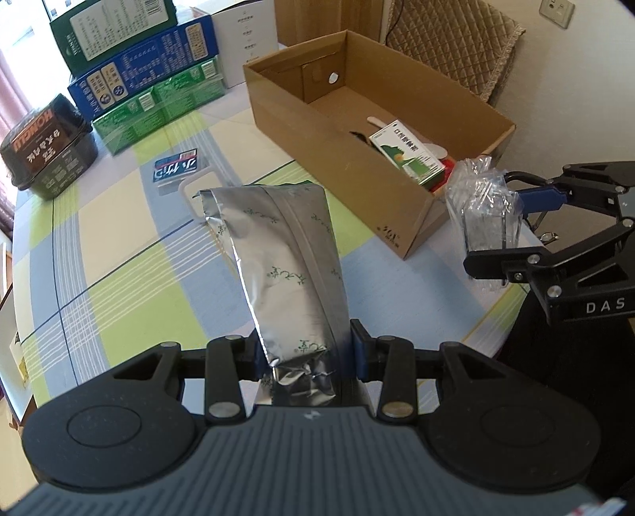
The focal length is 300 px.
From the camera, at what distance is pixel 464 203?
0.497 ft

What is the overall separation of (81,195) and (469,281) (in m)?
0.648

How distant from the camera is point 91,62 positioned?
0.968ft

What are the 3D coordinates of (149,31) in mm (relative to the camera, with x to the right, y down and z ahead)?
(-260, -356, 320)

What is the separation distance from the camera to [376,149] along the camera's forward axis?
40.5 centimetres

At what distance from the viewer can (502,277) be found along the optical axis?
0.142m

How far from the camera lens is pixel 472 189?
15.1cm

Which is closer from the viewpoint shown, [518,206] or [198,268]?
[518,206]

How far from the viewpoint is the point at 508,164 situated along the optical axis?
76.8 centimetres

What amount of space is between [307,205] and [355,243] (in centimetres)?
23.6

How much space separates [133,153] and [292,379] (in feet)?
1.768

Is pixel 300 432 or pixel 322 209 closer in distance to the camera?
pixel 300 432

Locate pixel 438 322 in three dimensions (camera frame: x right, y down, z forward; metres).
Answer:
(0.146, 0.079, 0.313)

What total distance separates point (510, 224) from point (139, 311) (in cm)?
39.4

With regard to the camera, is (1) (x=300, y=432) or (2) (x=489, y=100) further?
(2) (x=489, y=100)

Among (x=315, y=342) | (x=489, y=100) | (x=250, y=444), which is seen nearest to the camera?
(x=250, y=444)

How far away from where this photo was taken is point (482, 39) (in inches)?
20.32

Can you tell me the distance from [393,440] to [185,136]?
21.31 inches

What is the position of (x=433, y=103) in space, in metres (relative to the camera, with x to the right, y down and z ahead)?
(0.185, -0.228, 0.382)

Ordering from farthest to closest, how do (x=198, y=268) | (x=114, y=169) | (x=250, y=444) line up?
1. (x=114, y=169)
2. (x=198, y=268)
3. (x=250, y=444)

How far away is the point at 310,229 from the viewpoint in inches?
4.99

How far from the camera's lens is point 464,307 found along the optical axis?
0.319 m

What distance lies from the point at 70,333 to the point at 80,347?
0.033 meters
